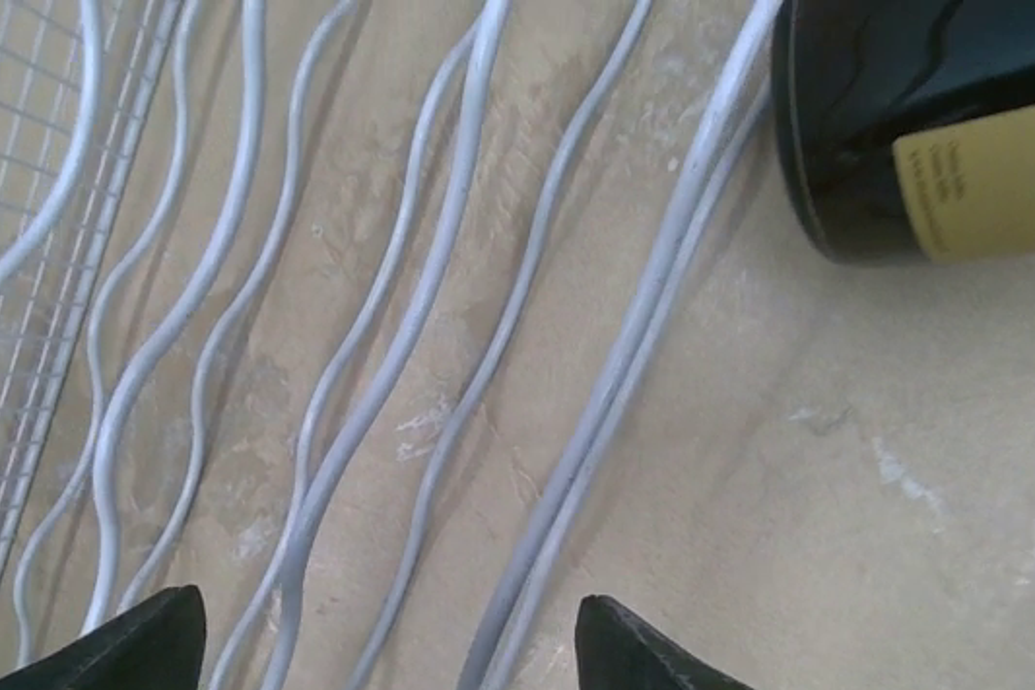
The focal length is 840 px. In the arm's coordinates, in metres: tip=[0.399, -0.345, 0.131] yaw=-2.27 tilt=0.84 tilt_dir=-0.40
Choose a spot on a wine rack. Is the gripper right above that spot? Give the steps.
Wine rack: pixel (94, 348)
Spot straight below the gripper: (518, 533)
Offset right in the image: about -0.133 m
Offset up in the image: about 0.057 m
Image right, in the arm's axes = (cos(yaw), sin(yaw)) = (cos(-2.27), sin(-2.27)) = (-0.644, -0.765)
Image up, in the arm's axes = (-sin(yaw), cos(yaw)) = (0.765, -0.644)
Move = offset right * image right + offset up * image up = -0.133 * (-0.644, -0.765) + 0.057 * (0.765, -0.644) = (0.129, 0.065) m
New position = tip + move = (0.399, -0.345) + (0.129, 0.065) = (0.528, -0.280) m
Length of the move = sqrt(0.129^2 + 0.065^2) = 0.144 m
Lined up (within 0.02 m)? 0.144 >= 0.02, so no
